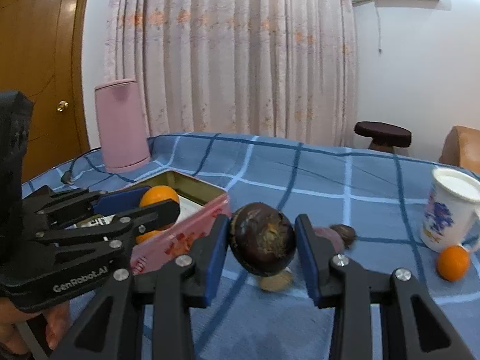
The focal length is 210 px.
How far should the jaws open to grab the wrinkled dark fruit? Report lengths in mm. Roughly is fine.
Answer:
About 37mm.
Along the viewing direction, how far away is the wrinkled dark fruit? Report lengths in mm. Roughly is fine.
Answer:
About 105mm.
